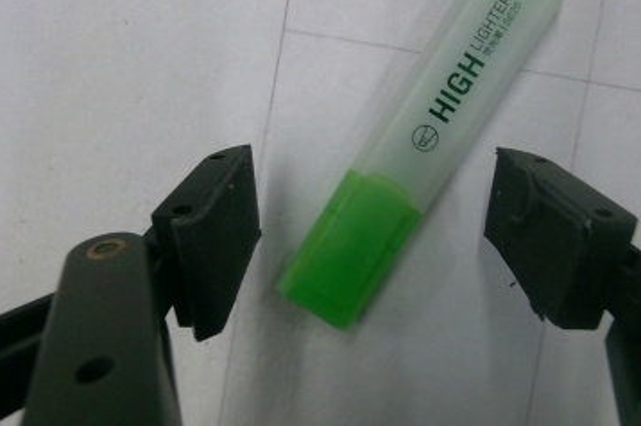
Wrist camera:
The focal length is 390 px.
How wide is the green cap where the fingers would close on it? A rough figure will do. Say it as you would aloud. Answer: One inch
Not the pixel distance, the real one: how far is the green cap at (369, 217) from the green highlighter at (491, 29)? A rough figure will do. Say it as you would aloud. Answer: Two inches
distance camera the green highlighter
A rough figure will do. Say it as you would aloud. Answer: Four inches
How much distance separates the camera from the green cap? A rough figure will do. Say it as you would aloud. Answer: Four inches
